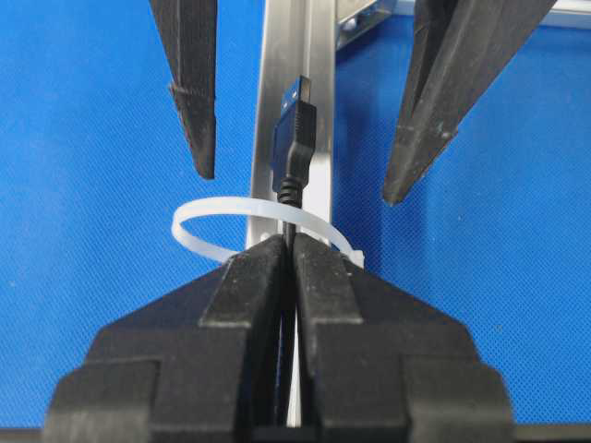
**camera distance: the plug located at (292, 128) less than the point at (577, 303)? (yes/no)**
Yes.

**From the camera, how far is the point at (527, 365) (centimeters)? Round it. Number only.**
22

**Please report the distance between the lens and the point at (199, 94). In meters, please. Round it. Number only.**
0.13

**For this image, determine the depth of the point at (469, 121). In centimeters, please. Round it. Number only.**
26

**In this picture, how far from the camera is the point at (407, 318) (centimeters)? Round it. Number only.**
8

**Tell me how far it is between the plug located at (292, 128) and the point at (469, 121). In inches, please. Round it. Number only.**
5

